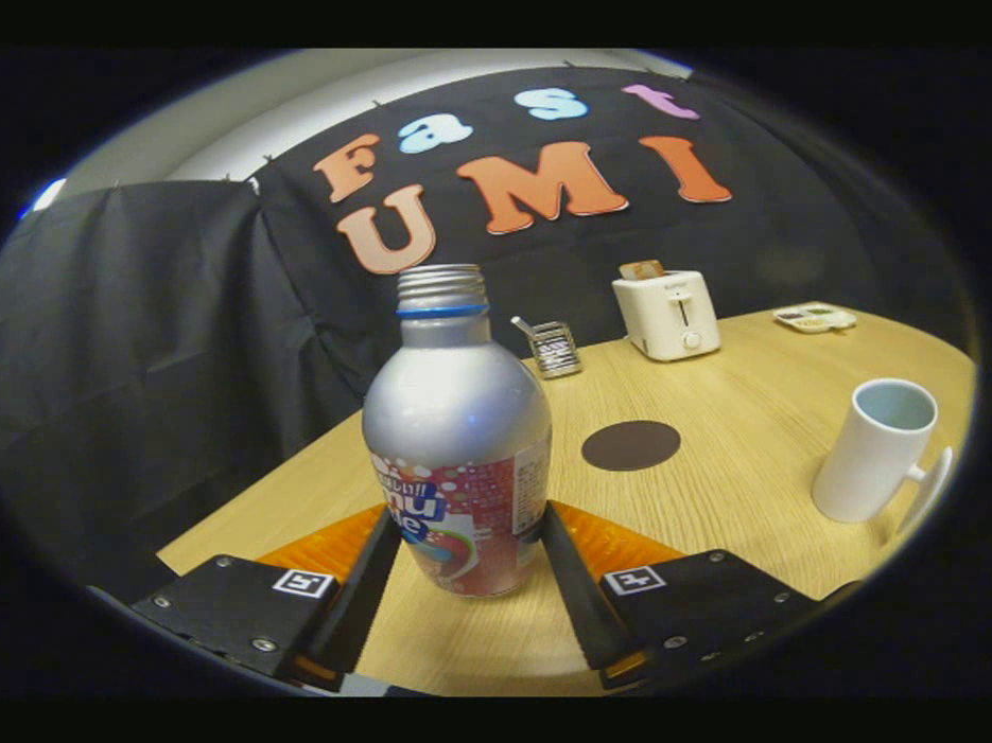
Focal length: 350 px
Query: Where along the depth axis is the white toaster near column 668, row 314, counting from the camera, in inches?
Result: Maybe 17.2 in.
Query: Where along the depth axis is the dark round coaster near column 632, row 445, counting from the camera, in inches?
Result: Maybe 11.5 in.
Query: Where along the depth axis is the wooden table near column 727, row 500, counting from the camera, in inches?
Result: Maybe 6.9 in.
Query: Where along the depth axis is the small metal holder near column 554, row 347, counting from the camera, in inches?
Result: Maybe 23.6 in.
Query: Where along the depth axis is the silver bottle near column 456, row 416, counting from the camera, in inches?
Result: Maybe 3.9 in.
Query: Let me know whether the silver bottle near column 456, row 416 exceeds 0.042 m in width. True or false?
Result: true
